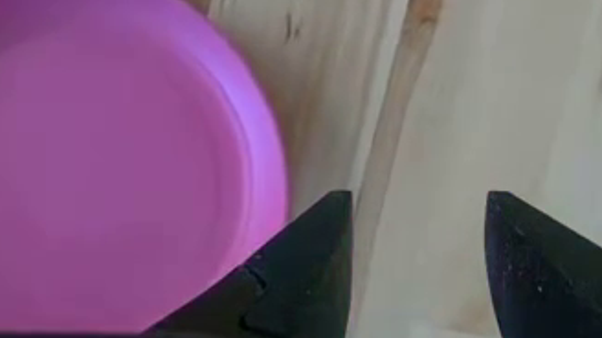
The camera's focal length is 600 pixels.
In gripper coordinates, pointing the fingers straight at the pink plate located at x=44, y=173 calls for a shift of 0.16 m left and 0.06 m down.
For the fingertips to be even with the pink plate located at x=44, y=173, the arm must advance 0.14 m.
